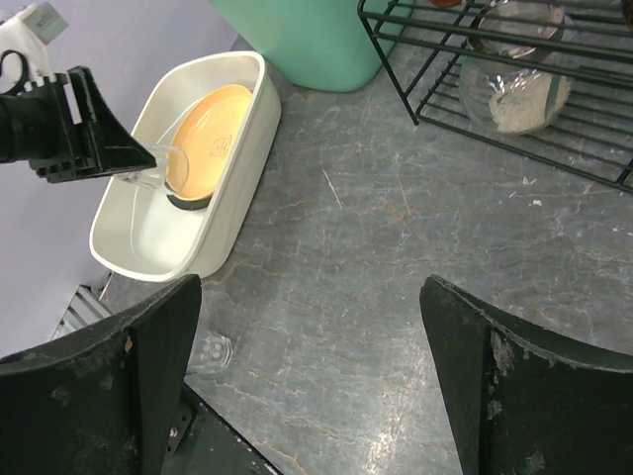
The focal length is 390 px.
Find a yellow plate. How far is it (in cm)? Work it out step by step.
Pixel: (208, 134)
Edge pixels: (180, 199), (226, 86)
Size in the image = sqrt((226 - 180)**2 + (199 - 86)**2) = 122 px
Actual size ~ 19.8 cm
Depth = focal length * actual size / size in the image = 390 * 19.8 / 122 = 63.3 cm
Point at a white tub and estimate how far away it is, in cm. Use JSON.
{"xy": [170, 242], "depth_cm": 62.3}
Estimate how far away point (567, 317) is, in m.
0.32
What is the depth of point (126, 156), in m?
0.41
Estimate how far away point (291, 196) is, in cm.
52.6
